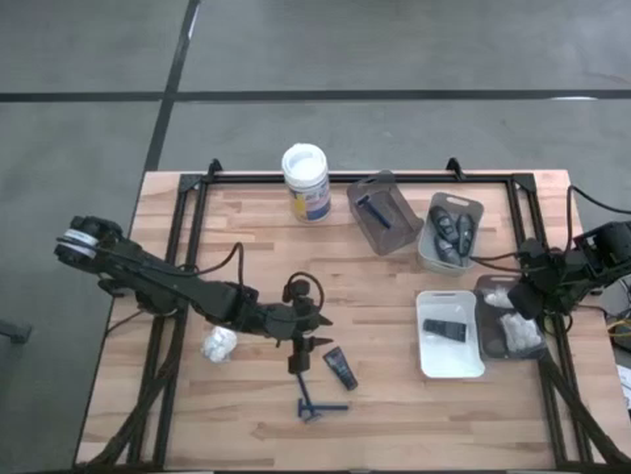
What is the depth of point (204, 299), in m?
0.73
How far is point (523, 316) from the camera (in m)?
0.78
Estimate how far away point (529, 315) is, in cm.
76.8
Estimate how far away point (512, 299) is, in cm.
78.0
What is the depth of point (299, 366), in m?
0.79
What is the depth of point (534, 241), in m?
0.81
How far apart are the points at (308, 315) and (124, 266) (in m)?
0.32
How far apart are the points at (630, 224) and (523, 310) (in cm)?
22.5
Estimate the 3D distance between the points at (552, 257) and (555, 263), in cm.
1.1
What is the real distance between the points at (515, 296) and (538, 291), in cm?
5.9
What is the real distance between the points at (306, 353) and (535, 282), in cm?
46.4
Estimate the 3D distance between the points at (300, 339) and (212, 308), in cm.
19.0
